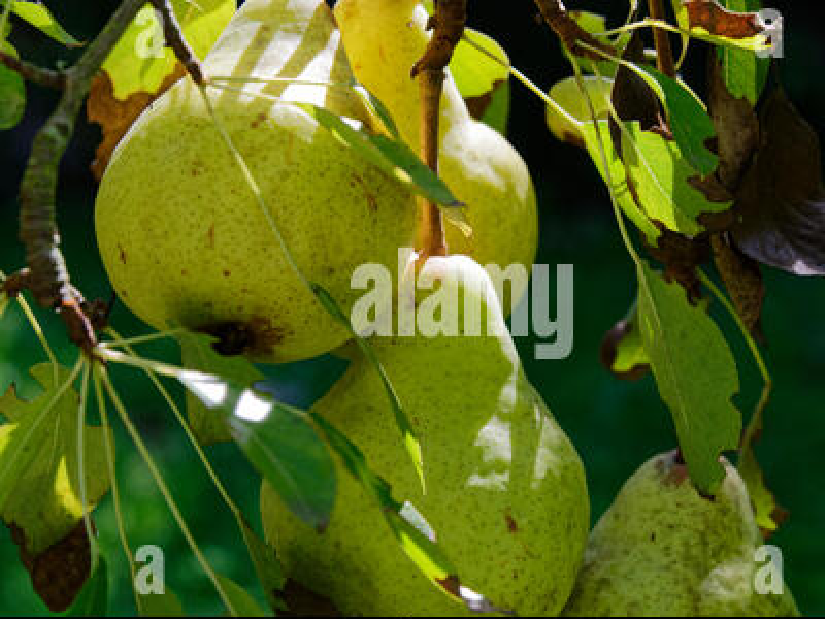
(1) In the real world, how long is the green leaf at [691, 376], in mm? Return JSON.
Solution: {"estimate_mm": 55}
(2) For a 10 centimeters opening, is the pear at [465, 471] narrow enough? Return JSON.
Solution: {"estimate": true}
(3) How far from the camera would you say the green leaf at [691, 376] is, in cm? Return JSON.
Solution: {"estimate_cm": 44}
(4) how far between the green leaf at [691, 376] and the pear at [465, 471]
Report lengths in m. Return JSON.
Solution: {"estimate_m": 0.06}
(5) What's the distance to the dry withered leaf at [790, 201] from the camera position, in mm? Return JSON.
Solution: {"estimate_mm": 471}
